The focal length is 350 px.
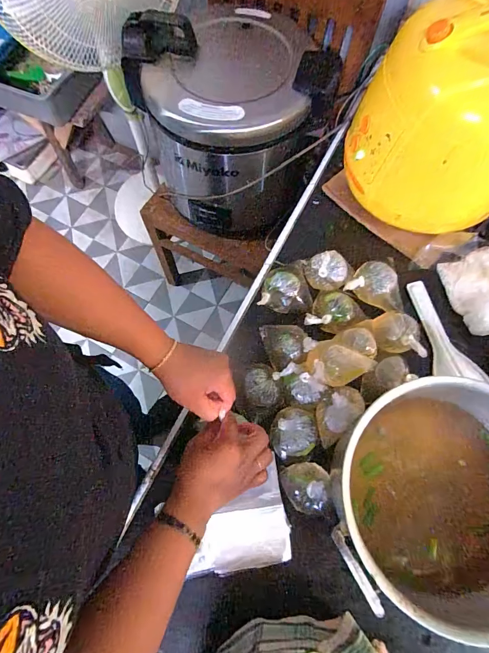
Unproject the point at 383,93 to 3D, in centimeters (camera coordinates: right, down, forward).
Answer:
(20.9, -35.2, 55.2)

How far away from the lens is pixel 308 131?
0.74 metres

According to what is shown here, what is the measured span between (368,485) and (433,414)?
0.494 feet

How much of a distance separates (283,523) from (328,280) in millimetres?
381

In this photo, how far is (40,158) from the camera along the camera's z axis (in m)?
1.60

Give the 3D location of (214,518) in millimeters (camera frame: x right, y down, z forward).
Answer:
(-44, 274, 489)

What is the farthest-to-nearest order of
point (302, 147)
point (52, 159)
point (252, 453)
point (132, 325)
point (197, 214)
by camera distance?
point (52, 159), point (197, 214), point (302, 147), point (252, 453), point (132, 325)

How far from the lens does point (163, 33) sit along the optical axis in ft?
2.31

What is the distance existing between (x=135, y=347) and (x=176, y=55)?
67.9 cm

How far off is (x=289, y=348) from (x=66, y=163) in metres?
1.61

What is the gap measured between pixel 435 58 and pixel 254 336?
458mm

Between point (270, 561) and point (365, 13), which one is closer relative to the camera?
point (270, 561)

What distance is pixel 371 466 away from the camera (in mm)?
461

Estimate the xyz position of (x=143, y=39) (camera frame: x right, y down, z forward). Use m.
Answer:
(-0.205, -0.576, 0.716)

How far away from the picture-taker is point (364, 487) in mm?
450

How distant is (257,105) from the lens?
0.71 metres

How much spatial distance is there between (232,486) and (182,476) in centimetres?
6.1

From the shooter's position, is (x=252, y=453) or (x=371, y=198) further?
(x=371, y=198)

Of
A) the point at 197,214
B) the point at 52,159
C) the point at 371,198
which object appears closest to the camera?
the point at 371,198

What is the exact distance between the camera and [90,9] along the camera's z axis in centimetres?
69.9

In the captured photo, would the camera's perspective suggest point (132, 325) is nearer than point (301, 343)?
Yes

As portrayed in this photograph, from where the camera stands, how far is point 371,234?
2.243 feet

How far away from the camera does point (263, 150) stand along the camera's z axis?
2.347 ft
